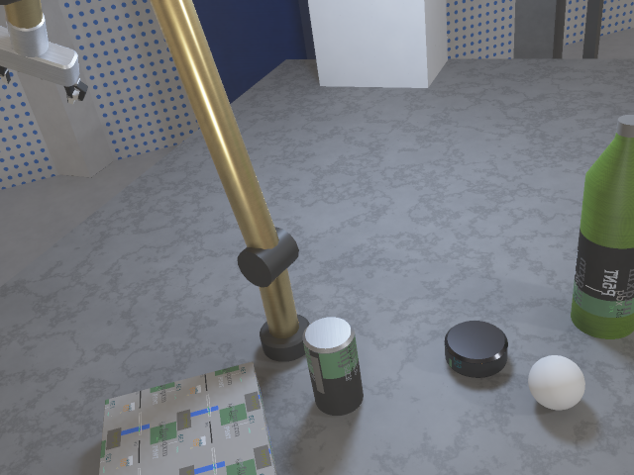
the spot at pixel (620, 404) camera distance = 78.6 centimetres
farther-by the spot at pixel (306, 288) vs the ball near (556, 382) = 31.6 centimetres
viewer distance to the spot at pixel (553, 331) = 90.7 centimetres
